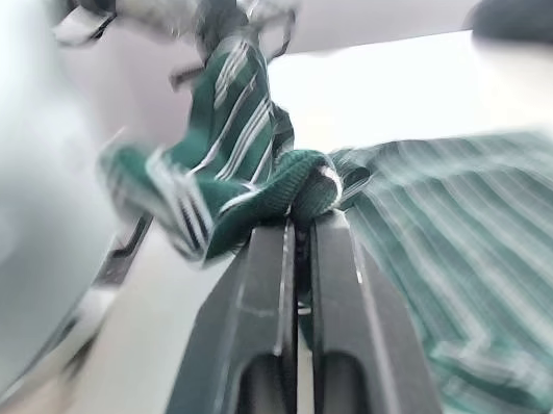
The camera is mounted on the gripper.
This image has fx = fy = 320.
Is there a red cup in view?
No, there's no red cup in view.
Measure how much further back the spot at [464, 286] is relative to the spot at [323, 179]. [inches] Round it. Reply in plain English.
By about 5 in.
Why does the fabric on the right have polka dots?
It doesn't have polka dots, it has light stripes.
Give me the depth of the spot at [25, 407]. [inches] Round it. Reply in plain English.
The depth is 7 in.
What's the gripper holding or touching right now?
It's pinching a bunched-up piece of green fabric with white stripes.
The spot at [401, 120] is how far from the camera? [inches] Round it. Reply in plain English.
That's 17 in.
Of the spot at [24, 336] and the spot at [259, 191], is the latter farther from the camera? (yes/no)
no
